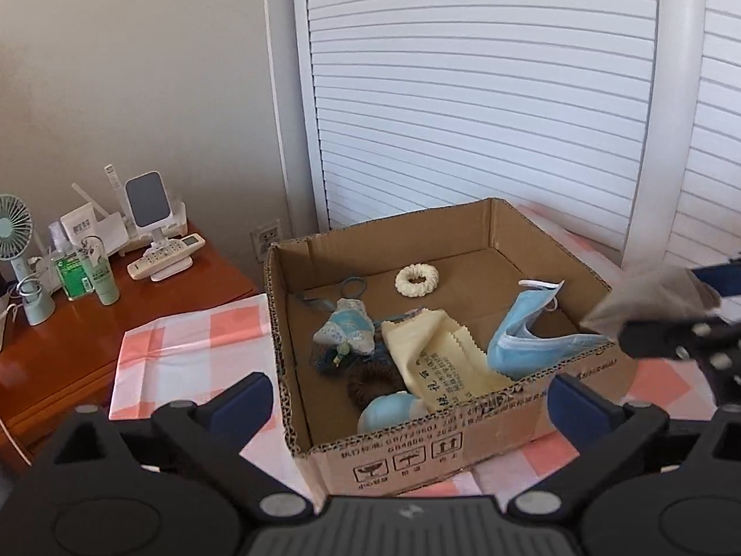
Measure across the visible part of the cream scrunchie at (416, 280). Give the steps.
Physical span: about 4.3 cm
Opposite edges: (395, 280), (438, 280)
Span in pixels = 438 - 395 = 43 px
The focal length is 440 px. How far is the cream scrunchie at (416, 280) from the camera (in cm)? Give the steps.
Depth = focal length * physical span / span in pixels = 440 * 4.3 / 43 = 44.0 cm
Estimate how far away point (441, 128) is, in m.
0.675
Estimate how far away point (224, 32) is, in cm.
74.8
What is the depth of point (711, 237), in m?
0.391
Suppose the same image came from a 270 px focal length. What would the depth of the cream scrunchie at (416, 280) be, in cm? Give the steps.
Depth = focal length * physical span / span in pixels = 270 * 4.3 / 43 = 27.0 cm
